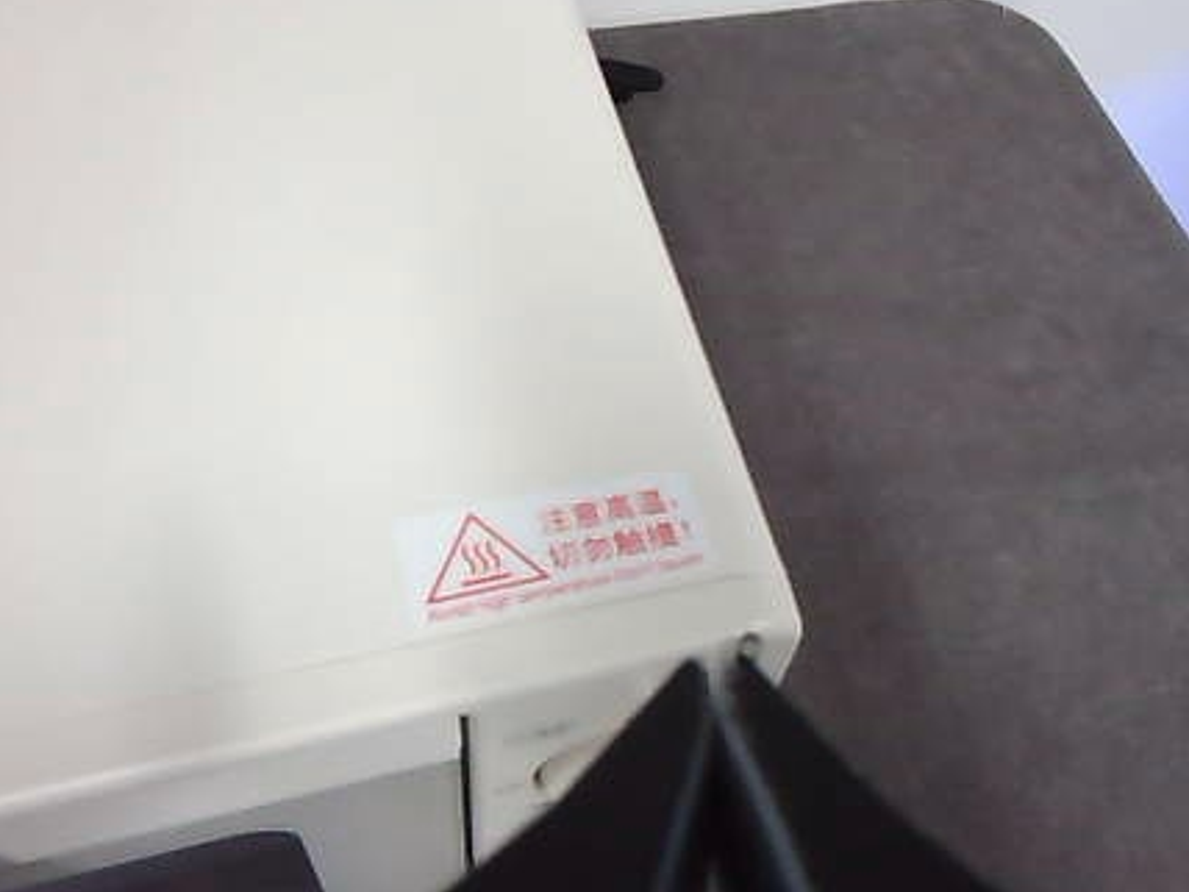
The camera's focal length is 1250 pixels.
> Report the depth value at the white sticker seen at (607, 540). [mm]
236mm.
